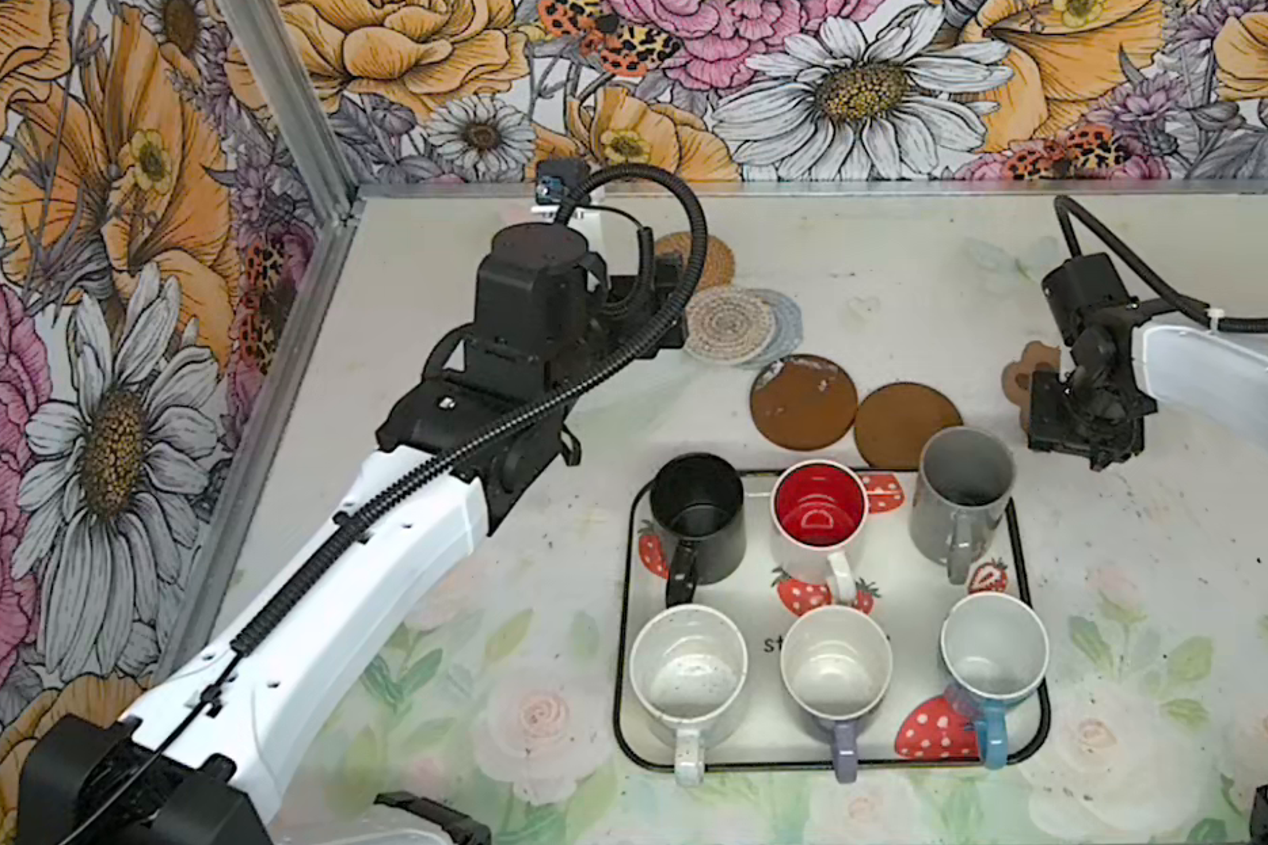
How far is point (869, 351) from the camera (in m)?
1.105
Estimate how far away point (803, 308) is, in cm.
113.0
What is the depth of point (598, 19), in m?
1.108
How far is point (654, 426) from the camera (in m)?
1.035
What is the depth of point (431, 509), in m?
0.522
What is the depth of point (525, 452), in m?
0.574
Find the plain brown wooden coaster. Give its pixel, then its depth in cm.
(894, 422), 103.2 cm
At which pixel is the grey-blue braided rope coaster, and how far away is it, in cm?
(788, 312), 112.2 cm
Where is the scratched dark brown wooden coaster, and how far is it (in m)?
(804, 402), 1.041 m
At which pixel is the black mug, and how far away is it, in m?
(699, 503), 0.949 m
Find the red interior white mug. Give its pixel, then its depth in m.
(818, 509), 0.952 m
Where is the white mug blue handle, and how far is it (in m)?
(985, 634), 0.873 m
